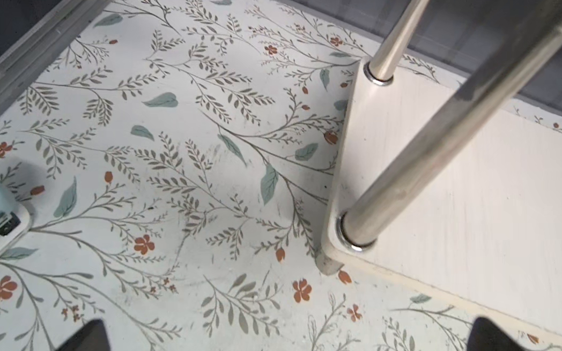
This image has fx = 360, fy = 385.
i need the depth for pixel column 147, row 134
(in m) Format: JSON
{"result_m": 0.331}

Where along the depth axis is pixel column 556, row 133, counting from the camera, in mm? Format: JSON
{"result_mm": 363}

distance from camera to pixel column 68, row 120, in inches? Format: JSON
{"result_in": 12.6}

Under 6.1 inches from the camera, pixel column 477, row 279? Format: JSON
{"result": false}

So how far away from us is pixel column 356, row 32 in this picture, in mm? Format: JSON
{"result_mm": 471}

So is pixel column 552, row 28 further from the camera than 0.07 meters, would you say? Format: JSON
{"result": true}

